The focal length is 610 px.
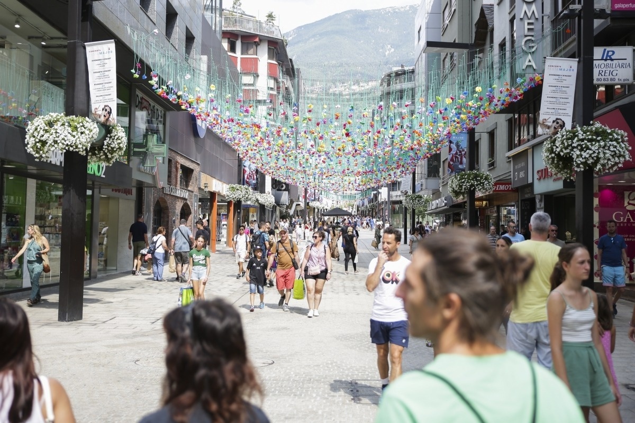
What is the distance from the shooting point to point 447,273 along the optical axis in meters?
1.65

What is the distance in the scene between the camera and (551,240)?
10781mm

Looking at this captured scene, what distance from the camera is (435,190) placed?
1937 inches

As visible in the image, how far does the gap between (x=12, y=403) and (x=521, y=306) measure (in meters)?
4.06

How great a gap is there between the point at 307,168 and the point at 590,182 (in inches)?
742

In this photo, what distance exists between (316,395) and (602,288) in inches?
463

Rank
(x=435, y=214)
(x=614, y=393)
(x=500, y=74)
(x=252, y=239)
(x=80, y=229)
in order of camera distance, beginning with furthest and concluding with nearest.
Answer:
(x=435, y=214), (x=252, y=239), (x=500, y=74), (x=80, y=229), (x=614, y=393)

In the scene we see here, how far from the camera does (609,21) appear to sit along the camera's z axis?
44.7 ft

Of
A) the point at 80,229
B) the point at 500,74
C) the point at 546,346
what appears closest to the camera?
the point at 546,346

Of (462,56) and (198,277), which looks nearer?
(198,277)

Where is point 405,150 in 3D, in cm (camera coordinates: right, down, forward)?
(328, -227, 2283)

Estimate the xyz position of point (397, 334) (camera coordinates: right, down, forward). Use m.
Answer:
(0.82, 1.26, 6.26)

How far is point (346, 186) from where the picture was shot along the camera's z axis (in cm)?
3612

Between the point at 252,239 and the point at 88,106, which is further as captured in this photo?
the point at 252,239

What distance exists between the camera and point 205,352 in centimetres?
201

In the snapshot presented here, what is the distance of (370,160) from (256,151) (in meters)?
5.79

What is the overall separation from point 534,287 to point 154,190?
21577 millimetres

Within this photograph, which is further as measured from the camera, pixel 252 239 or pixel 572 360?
pixel 252 239

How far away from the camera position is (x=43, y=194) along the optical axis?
51.8ft

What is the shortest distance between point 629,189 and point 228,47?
4856 cm

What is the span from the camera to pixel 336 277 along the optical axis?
848 inches

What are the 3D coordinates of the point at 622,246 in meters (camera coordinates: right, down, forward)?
(5.94, 0.69, 11.88)

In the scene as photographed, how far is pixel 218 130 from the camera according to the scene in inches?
777
